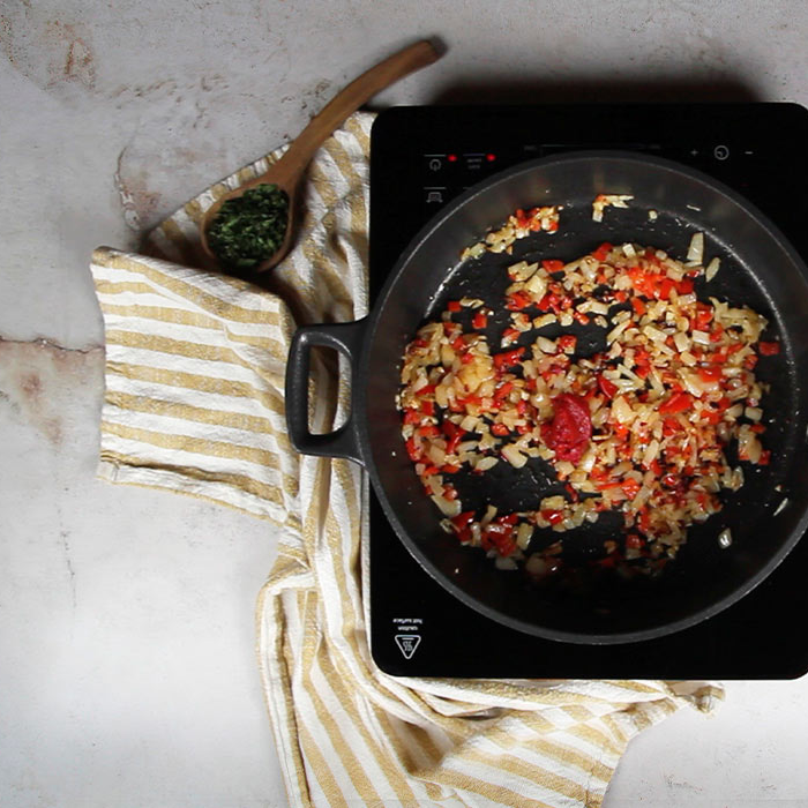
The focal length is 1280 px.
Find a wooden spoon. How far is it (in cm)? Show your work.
Position in the image: (315, 137)
Opposite edges: (212, 260), (426, 40)
Size in the image = sqrt((426 - 212)^2 + (260 - 40)^2) = 307 px
Actual size: about 20.3 cm
Distance from the camera = focal length * actual size / size in the image = 1280 * 20.3 / 307 = 84.6 cm
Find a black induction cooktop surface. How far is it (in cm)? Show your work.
Position in the image: (403, 212)
Opposite edges: (585, 674), (590, 109)
Size in the image = sqrt((590 - 585)^2 + (674 - 109)^2) = 565 px
Actual size: about 36.1 cm
Distance from the camera = focal length * actual size / size in the image = 1280 * 36.1 / 565 = 81.8 cm
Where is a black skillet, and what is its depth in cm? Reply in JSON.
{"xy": [740, 281], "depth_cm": 83.3}
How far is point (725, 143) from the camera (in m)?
0.81
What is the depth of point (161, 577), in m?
0.89
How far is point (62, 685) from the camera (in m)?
0.90
